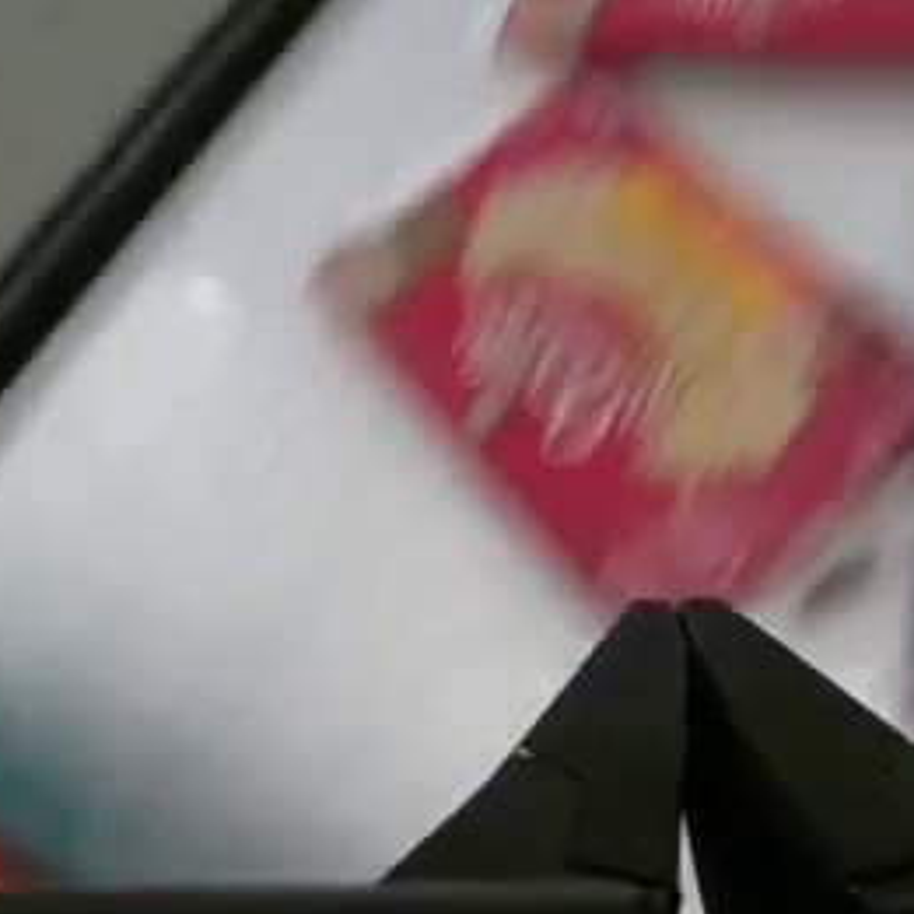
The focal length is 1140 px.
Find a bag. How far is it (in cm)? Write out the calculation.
Position in the image: (653, 355)
Opposite edges: (506, 489), (766, 229)
Apparent size = sqrt((766 - 506)^2 + (489 - 229)^2) = 368 px
Actual size ≈ 9.6 cm
Distance from the camera = focal length * actual size / apparent size = 1140 * 9.6 / 368 = 29.7 cm
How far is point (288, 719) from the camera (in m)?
0.285
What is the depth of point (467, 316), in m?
0.306
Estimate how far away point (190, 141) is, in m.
0.382
